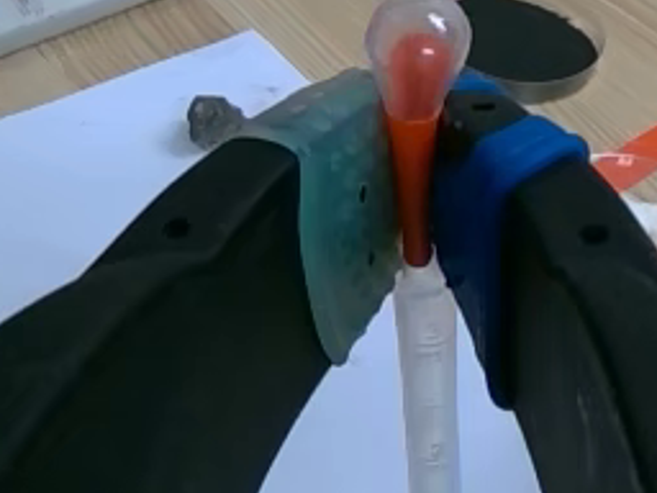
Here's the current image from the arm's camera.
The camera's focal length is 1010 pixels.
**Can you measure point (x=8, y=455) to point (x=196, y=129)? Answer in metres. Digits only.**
0.368

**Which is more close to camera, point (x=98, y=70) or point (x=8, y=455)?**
point (x=8, y=455)

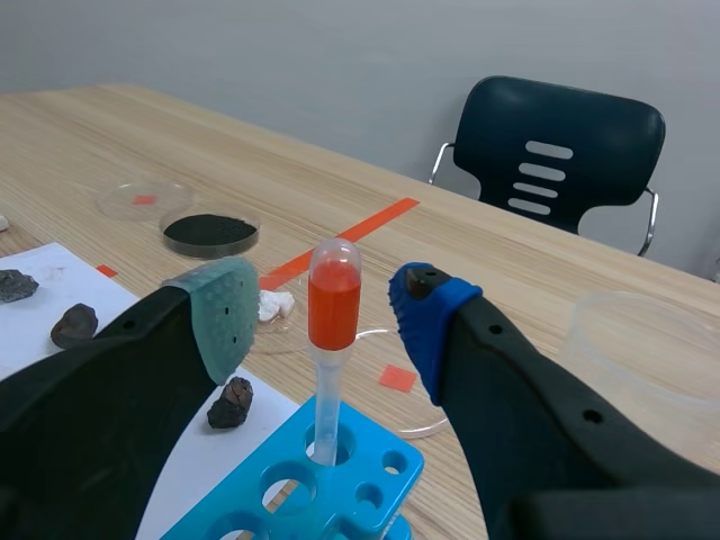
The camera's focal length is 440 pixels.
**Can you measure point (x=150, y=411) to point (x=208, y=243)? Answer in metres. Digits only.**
0.344

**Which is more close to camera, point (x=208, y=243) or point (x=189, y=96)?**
point (x=208, y=243)

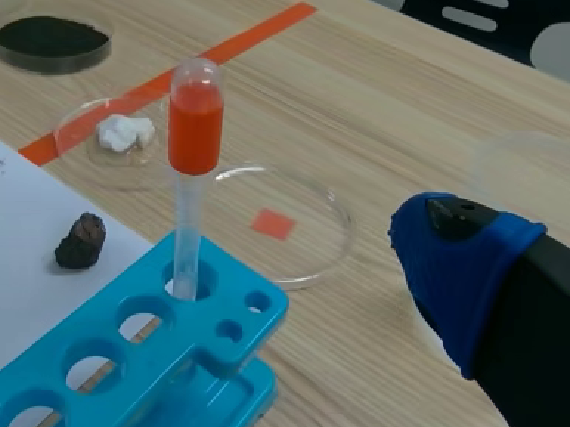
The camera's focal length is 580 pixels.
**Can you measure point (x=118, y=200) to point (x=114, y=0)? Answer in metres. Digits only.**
0.247

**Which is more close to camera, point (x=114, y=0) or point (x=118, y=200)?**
point (x=118, y=200)

